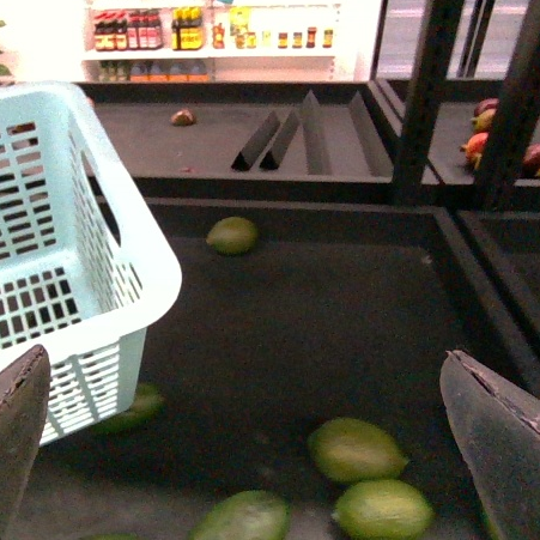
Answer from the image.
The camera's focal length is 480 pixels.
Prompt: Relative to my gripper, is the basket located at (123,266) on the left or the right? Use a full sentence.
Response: Relative to the gripper, the basket located at (123,266) is on the left.

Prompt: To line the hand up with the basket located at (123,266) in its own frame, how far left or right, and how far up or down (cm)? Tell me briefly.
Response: Shift 7.0 cm to the left and 11.2 cm down.

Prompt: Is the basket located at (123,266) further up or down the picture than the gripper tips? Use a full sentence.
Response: In the picture, the basket located at (123,266) appears further up.

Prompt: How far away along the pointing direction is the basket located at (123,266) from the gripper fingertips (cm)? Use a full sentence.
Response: Only counting the approach direction, the basket located at (123,266) is forward of the fingertip plane by 22.7 cm.

